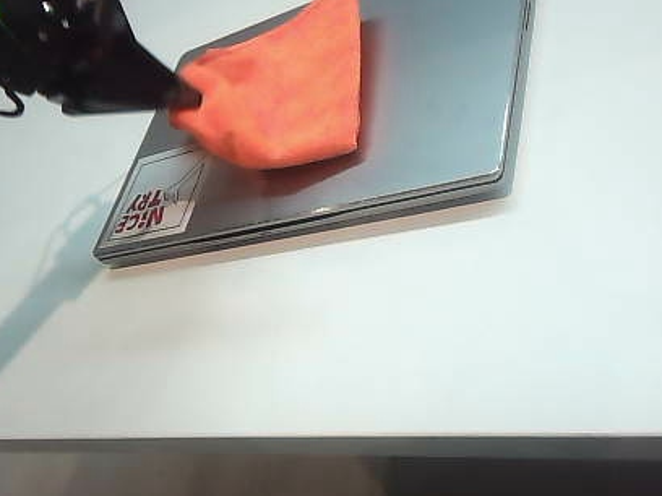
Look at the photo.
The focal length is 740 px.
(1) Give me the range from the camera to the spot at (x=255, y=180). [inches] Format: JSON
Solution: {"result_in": 19.9}
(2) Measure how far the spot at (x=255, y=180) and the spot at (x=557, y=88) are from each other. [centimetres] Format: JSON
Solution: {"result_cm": 19.9}
